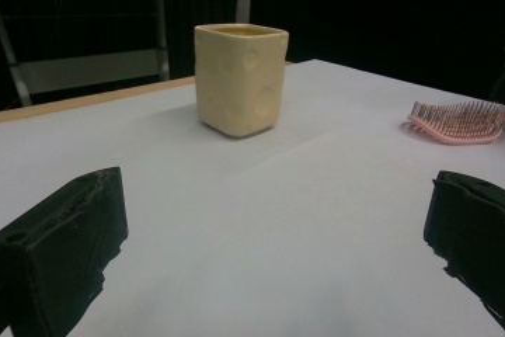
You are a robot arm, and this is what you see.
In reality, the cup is 10 cm wide.
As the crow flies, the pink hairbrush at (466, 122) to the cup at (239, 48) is 31 cm.
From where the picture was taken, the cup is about 29 cm away.
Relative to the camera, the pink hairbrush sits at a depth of 38 cm.
